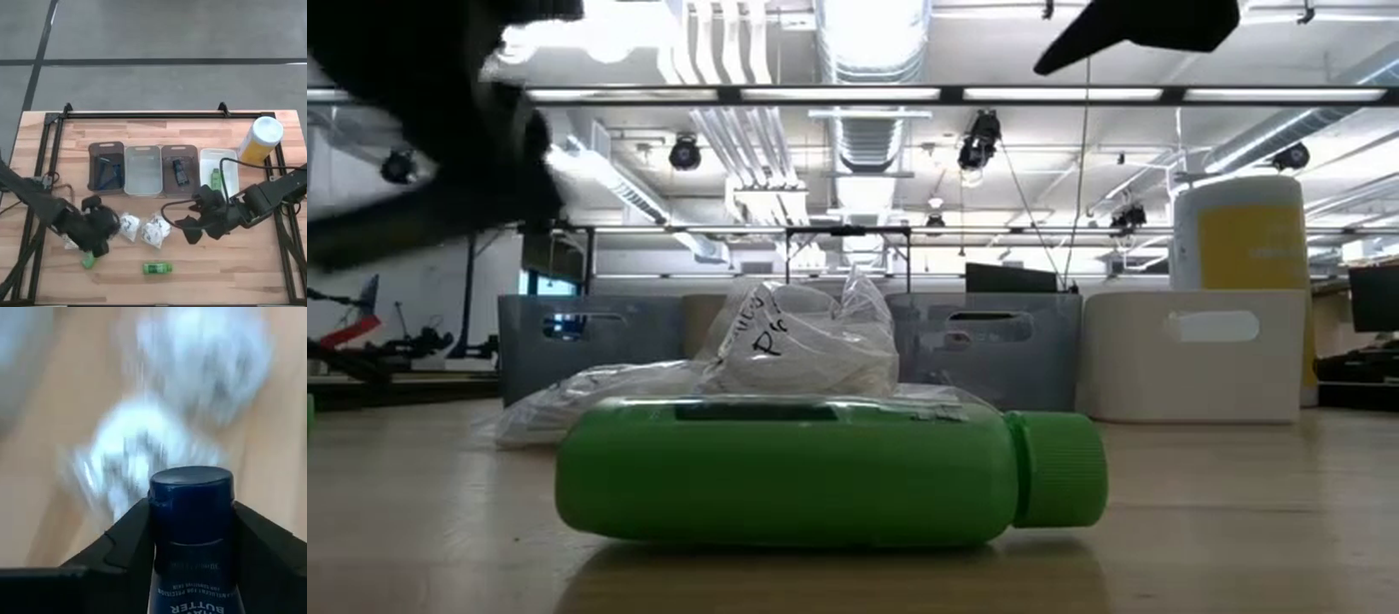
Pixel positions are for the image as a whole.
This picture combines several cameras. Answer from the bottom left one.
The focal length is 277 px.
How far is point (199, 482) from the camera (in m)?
0.085
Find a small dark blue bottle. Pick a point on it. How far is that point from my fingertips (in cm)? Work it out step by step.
Where the fingertips would meet: at (190, 511), depth ≈ 11.0 cm
Small dark blue bottle: at (190, 554), depth ≈ 8.6 cm
Ahead = object depth − fingertip depth = 8.6 − 11.0 = -2.4 cm
Right of the fingertips ≈ -0.2 cm
Down from the fingertips ≈ 0.9 cm
Total distance = √(ahead² + right² + down²) = √((-2.4)² + (-0.2)² + 0.9²) = 2.6 cm
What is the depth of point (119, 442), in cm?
17.9
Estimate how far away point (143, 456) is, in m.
0.178
